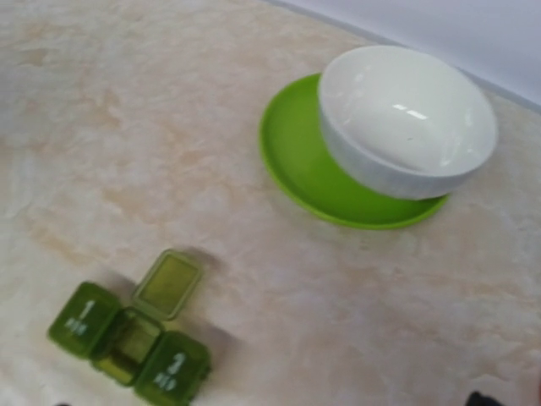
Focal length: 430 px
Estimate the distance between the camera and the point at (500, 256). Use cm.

28.6 cm

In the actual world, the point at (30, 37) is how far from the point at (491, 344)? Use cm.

48.8 cm

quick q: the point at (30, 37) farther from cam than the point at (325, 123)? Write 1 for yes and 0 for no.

1

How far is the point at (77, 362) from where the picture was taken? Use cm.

23.4 cm

